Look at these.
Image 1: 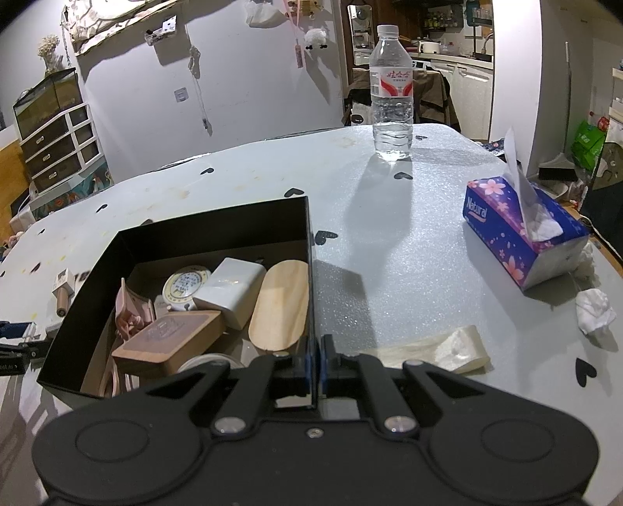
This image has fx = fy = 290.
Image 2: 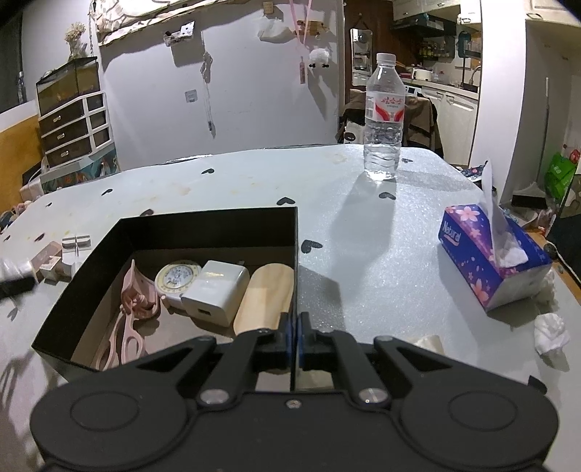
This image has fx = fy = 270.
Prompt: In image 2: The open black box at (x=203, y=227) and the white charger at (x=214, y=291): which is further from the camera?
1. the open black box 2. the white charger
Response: 1.

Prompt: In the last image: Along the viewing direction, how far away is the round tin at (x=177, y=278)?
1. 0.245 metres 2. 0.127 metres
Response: 1.

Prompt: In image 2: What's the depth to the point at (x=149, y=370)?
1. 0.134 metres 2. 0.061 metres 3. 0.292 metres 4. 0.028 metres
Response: 2.

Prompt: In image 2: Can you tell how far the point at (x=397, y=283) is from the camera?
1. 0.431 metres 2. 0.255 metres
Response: 2.

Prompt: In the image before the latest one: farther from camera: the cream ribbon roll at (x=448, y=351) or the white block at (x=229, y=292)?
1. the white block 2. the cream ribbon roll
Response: 1.

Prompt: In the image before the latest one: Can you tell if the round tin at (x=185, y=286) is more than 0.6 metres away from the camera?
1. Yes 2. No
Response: 2.

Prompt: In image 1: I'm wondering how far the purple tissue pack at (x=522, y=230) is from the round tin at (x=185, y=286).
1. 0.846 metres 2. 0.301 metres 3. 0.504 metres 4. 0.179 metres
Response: 2.

